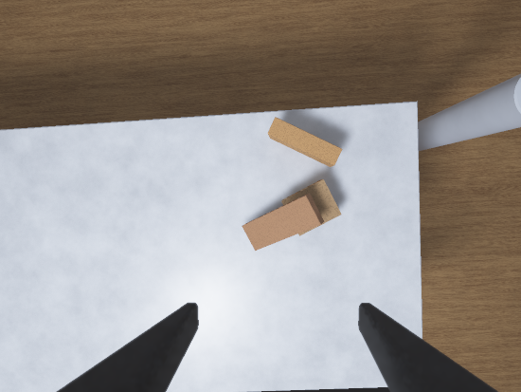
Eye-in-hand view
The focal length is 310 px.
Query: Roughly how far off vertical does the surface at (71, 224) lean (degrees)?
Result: approx. 90 degrees
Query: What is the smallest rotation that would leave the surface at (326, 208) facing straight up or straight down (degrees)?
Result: approx. 0 degrees
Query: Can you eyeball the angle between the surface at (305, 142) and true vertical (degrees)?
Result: approx. 90 degrees
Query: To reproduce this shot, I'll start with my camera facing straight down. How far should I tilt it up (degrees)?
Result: approx. 7 degrees
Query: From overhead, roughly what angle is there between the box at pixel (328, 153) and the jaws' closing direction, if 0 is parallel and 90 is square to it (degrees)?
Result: approx. 25 degrees
